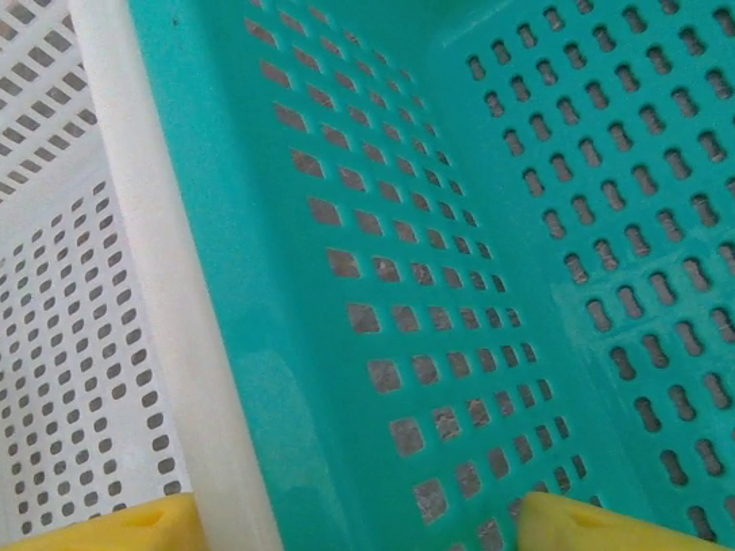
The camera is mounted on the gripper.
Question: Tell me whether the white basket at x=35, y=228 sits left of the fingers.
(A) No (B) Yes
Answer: (B)

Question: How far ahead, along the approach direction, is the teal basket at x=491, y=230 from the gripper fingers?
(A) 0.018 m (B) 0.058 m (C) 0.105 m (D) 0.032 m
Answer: (C)

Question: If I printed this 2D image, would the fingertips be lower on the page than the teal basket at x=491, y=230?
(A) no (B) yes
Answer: (B)

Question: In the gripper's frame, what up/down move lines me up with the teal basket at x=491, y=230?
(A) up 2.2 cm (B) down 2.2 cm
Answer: (A)

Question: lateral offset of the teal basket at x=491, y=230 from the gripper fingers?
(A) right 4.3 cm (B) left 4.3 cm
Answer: (A)

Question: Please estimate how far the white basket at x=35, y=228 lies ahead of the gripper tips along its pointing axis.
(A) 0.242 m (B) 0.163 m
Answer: (A)

